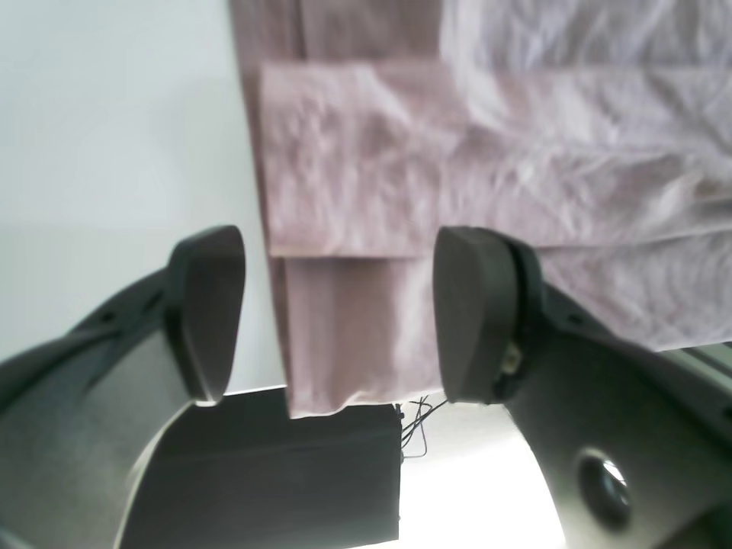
What's nearer the camera in this picture, pixel <406, 41> or the layered shirt hem at <350, 319>?
a. the layered shirt hem at <350, 319>
b. pixel <406, 41>
-> b
How far from the camera would you say pixel <381, 242> is?
a. 16.1 centimetres
b. 26.2 centimetres
-> a
For this image, determine the depth of pixel <712, 72>.
a. 32.6 centimetres
b. 17.3 centimetres
-> b
Determine whether pixel <559, 22> is located at a distance greater than 7.2 centimetres from the camera.
a. No
b. Yes
-> b
